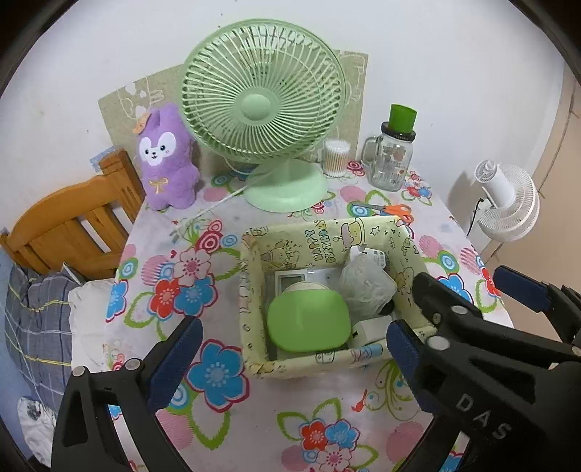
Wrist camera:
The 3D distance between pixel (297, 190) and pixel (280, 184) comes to 3.6 cm.
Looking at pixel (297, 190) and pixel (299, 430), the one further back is pixel (297, 190).
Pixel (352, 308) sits 25.5 cm from the camera.
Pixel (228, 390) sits 22.8 cm from the camera.
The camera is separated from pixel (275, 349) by 24.7 cm.
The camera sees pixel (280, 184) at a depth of 42.2 cm.
